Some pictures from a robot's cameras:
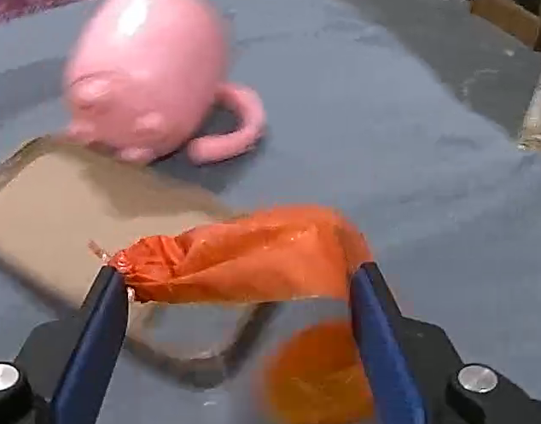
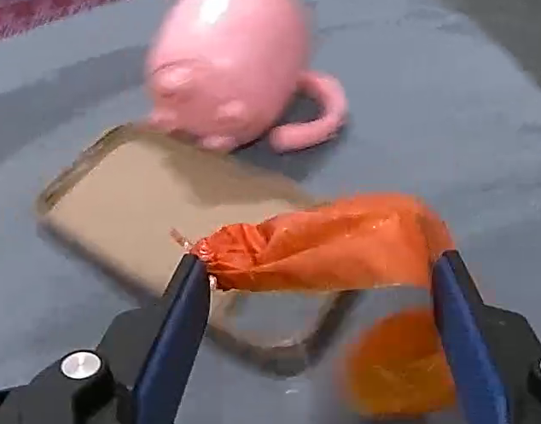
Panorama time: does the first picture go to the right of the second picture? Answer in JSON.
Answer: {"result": "yes"}
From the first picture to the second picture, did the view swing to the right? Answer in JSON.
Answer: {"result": "no"}
